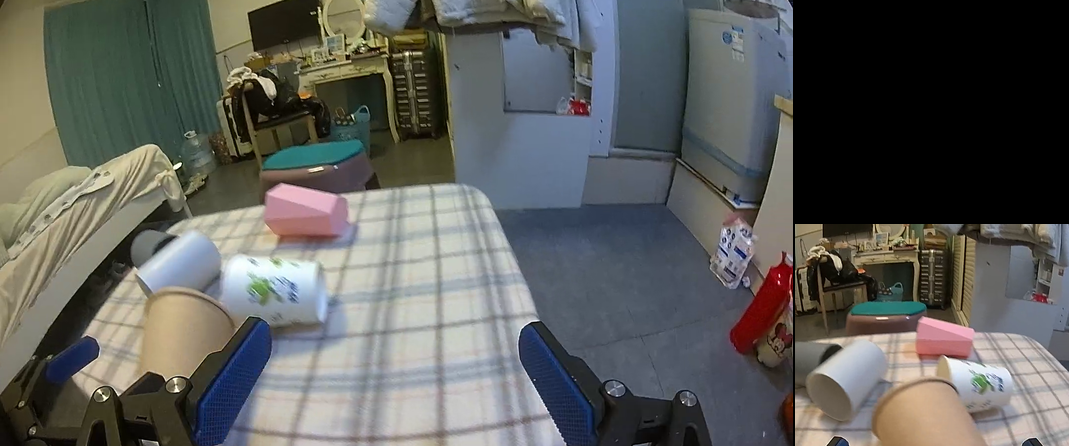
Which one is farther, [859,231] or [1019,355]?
[859,231]

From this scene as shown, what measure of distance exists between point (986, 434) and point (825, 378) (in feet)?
0.627

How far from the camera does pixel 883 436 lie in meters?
0.148

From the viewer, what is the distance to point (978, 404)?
0.712ft

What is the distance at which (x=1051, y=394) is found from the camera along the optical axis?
278 mm

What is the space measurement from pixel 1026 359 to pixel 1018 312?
0.983 metres

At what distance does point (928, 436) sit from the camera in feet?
0.407

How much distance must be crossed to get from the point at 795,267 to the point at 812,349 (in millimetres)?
3207

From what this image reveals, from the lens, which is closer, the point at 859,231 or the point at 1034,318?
the point at 1034,318

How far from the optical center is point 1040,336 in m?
1.337

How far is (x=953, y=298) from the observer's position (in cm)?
244.1

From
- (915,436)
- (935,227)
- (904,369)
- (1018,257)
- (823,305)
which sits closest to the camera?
(915,436)

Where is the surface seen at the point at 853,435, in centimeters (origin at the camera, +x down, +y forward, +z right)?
(11.1, 20.8, -9.1)

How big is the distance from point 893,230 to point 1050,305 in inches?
80.16

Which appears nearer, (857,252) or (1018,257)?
(1018,257)

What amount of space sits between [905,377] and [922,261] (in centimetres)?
211.2

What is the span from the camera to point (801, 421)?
0.717ft

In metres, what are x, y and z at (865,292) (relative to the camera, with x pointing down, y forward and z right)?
(-0.382, 1.740, -0.573)

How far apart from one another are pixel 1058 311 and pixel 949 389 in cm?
144.3

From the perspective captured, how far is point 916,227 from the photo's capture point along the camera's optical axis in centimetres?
240.3

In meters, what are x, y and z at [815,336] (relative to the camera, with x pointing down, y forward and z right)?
(-0.034, 1.791, -1.105)

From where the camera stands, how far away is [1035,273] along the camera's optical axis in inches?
52.49

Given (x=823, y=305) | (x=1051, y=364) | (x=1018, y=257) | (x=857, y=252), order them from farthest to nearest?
(x=857, y=252), (x=823, y=305), (x=1018, y=257), (x=1051, y=364)
